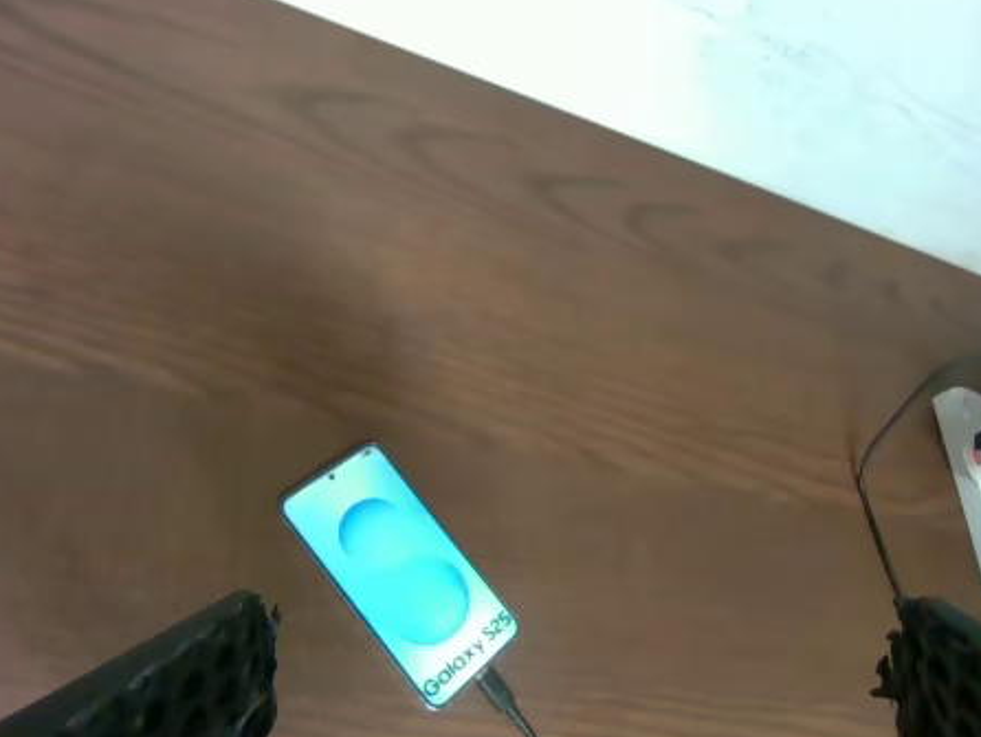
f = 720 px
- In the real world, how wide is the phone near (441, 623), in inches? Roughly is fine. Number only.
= 3
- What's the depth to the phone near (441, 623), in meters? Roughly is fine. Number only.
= 0.40
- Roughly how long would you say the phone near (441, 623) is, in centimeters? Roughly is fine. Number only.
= 14
